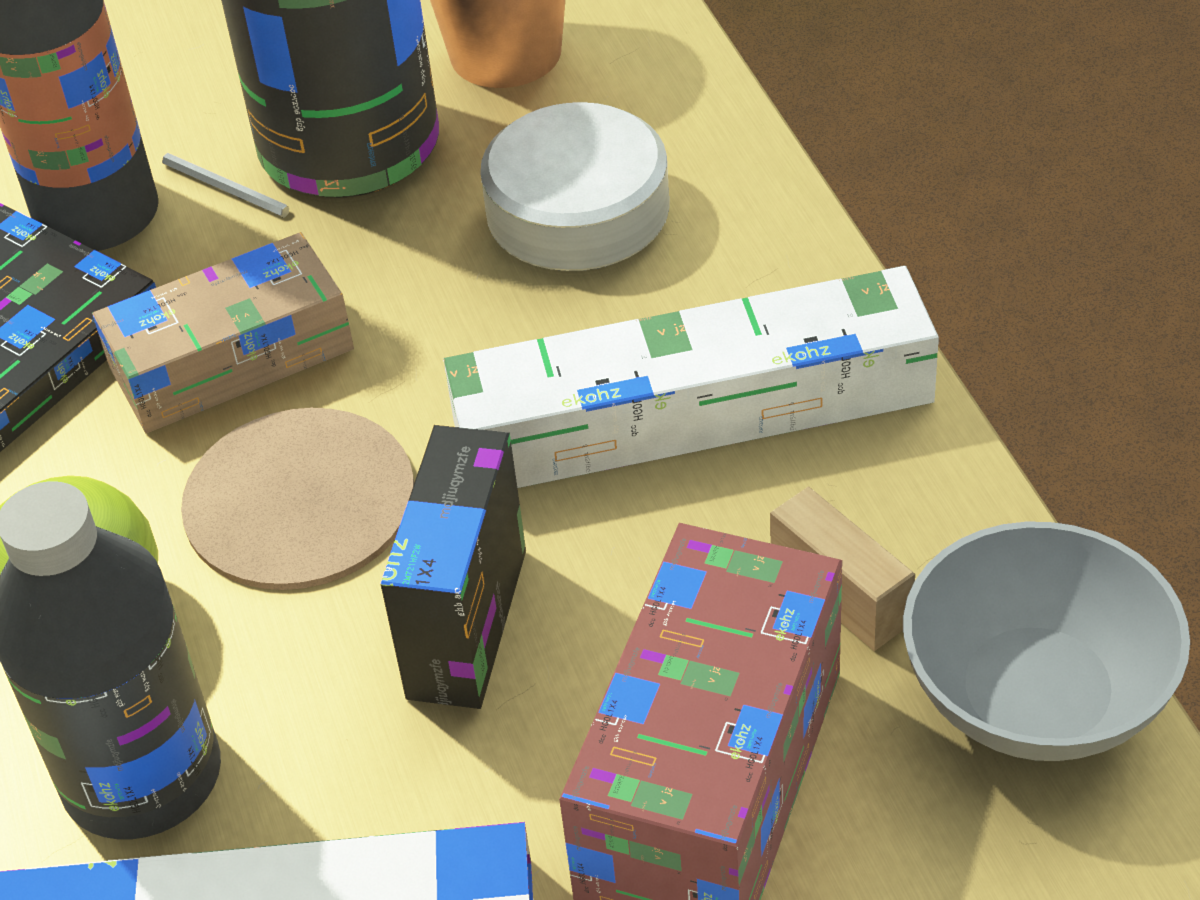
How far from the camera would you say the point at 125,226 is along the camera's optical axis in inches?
41.14

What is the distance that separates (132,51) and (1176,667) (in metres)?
0.631

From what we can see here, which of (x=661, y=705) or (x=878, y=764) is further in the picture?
(x=878, y=764)

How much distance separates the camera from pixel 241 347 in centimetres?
95.8

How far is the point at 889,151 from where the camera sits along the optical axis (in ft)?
7.822

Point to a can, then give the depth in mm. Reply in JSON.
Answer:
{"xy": [575, 186], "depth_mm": 1003}

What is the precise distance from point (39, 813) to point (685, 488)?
0.938ft

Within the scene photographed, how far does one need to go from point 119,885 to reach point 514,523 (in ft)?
0.676

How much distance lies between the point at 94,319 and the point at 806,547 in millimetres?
330

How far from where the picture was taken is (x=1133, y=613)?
841 millimetres

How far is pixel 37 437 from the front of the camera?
0.968 m

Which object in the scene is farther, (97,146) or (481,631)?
(97,146)

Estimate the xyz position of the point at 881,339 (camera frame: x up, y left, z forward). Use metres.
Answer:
(0.045, -0.115, 0.918)

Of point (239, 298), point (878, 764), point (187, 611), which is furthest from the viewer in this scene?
point (239, 298)

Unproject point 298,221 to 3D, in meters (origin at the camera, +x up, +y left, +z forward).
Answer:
(0.107, 0.141, 1.052)

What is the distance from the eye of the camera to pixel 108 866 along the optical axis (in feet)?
2.586

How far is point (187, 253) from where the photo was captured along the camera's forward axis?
1.042 meters

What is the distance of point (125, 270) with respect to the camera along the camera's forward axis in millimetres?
1008
